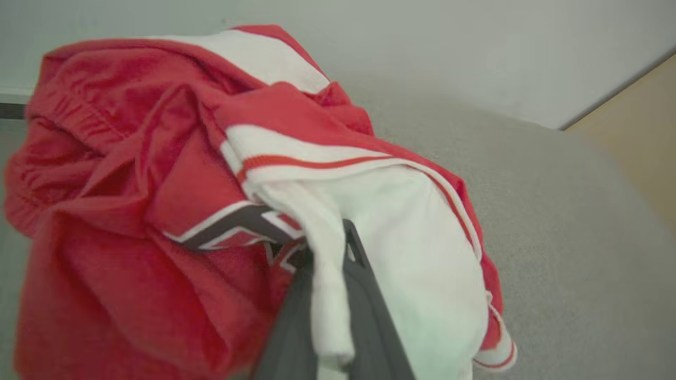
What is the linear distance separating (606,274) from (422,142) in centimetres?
21.2

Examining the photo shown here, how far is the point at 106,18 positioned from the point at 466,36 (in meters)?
0.587

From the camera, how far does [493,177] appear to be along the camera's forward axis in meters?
0.240

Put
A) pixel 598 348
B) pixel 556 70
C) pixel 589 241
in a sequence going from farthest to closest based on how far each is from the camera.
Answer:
1. pixel 556 70
2. pixel 589 241
3. pixel 598 348

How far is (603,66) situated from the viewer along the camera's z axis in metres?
0.575

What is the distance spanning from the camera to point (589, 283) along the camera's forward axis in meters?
0.211

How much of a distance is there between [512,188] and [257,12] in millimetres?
425

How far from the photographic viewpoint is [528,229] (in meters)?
0.218

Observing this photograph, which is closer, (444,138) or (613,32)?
(444,138)

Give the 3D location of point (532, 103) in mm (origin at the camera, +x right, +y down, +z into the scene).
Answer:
(511, -284, 652)

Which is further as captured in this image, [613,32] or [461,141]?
[613,32]

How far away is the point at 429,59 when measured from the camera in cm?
50.0

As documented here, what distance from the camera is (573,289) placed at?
0.659 ft

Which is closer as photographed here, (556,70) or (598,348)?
(598,348)

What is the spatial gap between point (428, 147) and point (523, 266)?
125 mm

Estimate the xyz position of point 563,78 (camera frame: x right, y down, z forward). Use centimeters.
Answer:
(55.2, -32.3, 59.5)

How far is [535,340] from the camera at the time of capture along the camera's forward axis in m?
0.165

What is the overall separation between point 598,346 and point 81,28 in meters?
0.699

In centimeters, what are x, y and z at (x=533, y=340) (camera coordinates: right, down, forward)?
(13.1, 8.6, 16.5)

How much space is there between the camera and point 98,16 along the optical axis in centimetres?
33.7

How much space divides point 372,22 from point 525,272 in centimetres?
43.9

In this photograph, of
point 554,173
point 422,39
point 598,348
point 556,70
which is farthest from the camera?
point 556,70

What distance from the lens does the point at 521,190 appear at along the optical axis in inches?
9.64
